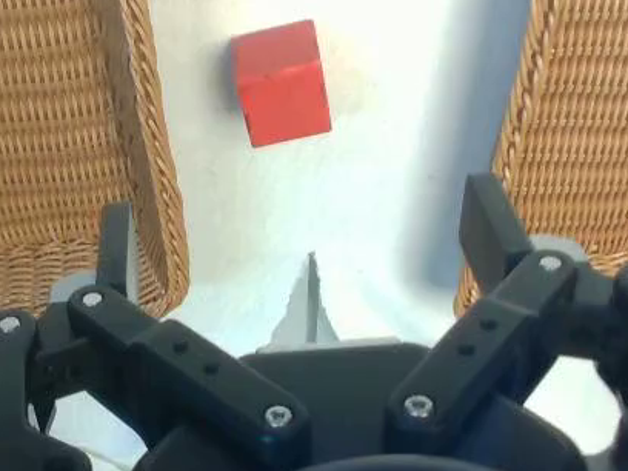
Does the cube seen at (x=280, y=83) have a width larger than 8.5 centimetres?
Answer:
No
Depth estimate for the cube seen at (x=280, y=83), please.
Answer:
52.1 centimetres
